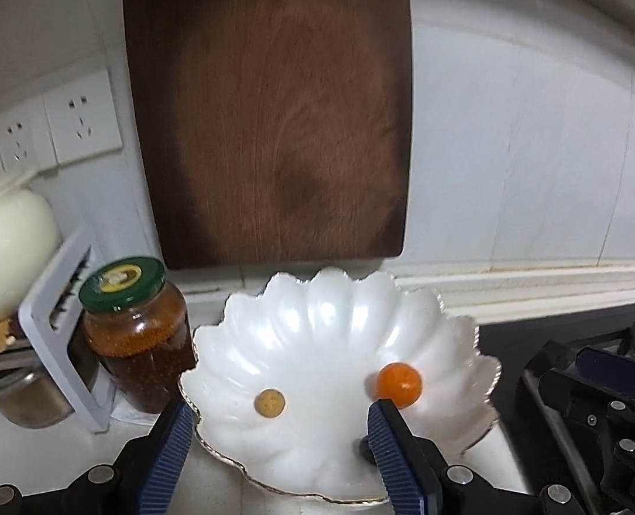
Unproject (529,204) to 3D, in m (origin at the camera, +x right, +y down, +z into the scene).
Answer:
(0.289, -0.082, 0.428)

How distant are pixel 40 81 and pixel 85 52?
0.208ft

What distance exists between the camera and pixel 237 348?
0.36 m

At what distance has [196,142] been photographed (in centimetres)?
32.2

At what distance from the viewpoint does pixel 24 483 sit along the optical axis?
0.22m

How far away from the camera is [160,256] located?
0.41 metres

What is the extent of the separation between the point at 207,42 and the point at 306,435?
37.2cm

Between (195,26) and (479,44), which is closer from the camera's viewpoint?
(195,26)

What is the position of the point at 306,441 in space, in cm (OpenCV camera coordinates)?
(-0.7, 16.2, 28.9)

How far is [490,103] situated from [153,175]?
0.38 m

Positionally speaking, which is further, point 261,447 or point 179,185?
point 179,185

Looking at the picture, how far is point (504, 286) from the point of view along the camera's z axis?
471mm

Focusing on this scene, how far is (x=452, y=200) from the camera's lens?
1.363 ft

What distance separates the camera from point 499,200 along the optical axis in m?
0.42

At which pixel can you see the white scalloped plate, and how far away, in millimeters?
[319,325], 413 millimeters

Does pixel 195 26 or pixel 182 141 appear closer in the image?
pixel 195 26

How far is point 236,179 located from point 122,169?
0.13 meters

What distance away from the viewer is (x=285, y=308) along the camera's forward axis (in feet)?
1.33
